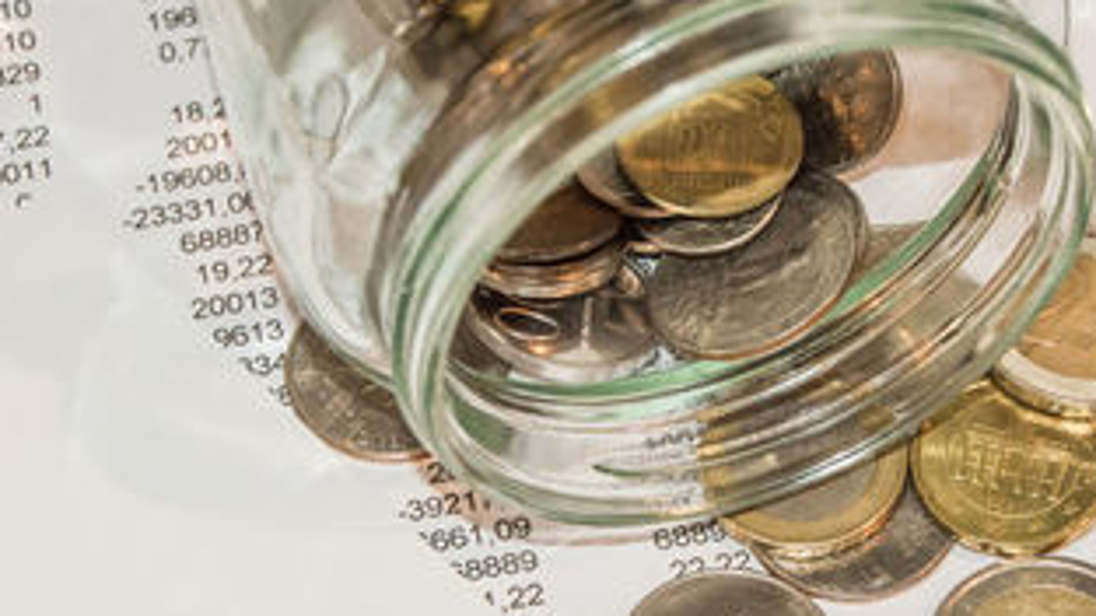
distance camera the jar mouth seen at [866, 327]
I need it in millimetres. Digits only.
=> 378
